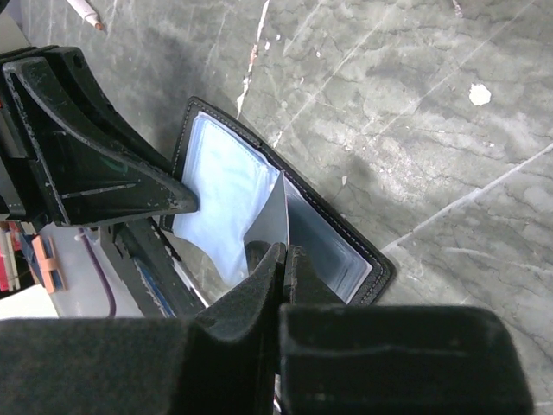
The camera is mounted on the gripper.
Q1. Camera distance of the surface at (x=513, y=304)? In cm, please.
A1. 12.7

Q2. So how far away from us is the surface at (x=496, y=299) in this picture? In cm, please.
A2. 13.1

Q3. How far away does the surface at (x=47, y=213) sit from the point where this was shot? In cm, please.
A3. 24.1

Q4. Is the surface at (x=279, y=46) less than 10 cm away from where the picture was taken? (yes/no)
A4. No

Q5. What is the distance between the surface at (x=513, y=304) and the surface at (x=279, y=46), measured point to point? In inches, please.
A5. 6.1

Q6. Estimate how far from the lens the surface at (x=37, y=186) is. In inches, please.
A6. 9.1

